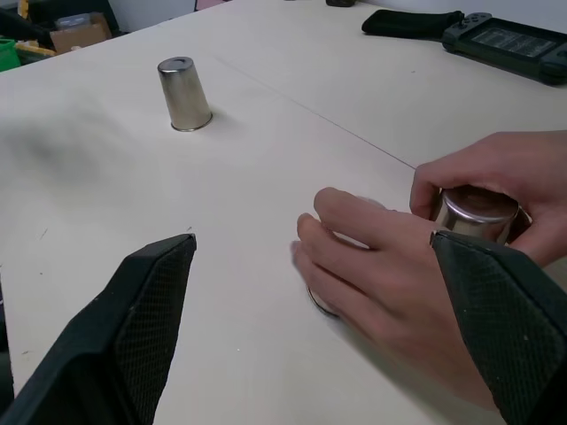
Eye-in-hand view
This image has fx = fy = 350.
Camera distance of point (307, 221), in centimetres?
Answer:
22.9
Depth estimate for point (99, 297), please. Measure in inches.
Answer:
2.6
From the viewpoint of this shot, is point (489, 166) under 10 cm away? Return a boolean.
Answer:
False
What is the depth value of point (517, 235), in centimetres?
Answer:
19.6
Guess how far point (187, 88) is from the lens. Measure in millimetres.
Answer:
417
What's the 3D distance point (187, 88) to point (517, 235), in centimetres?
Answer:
36.8
